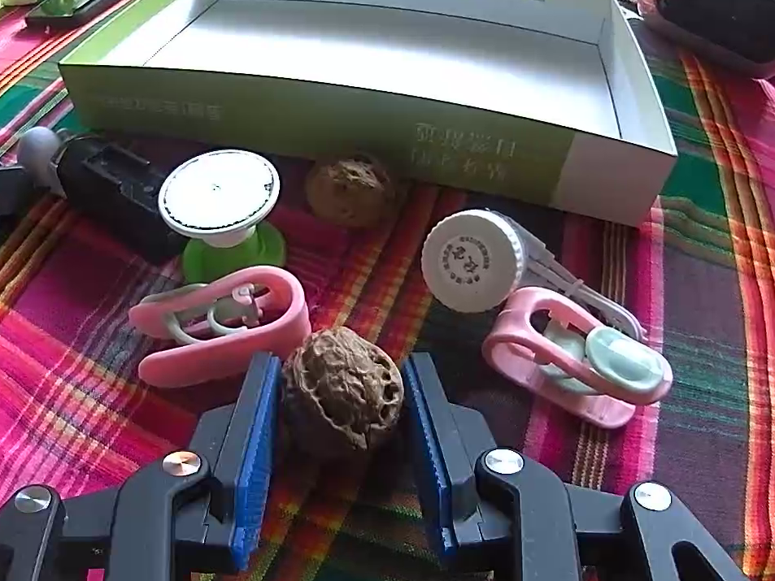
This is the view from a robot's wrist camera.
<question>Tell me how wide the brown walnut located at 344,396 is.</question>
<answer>27 millimeters.</answer>
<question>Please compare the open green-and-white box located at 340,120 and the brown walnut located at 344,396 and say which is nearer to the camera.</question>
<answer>The brown walnut.</answer>
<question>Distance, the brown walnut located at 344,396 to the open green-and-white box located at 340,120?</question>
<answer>97 millimeters.</answer>
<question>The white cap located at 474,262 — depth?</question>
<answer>126 millimeters.</answer>
